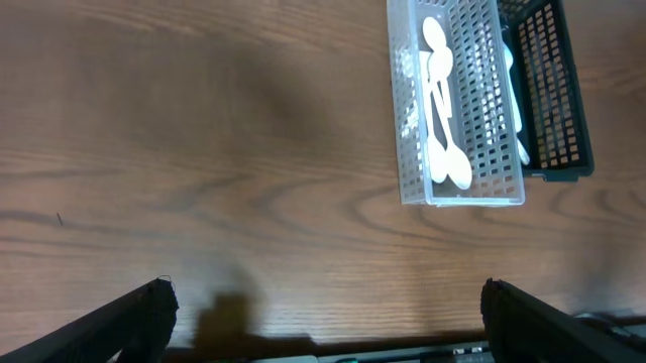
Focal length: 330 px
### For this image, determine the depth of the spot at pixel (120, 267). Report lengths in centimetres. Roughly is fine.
I'd say 35 centimetres.

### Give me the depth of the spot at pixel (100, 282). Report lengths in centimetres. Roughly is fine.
I'd say 34 centimetres.

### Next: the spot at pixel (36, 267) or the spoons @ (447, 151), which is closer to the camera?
The spot at pixel (36, 267) is nearer the lens.

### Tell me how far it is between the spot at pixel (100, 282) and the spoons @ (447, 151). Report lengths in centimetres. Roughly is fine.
Approximately 45 centimetres.

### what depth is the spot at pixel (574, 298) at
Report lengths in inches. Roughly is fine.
I'd say 19 inches.

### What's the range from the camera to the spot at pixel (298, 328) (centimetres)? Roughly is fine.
About 38 centimetres from the camera.

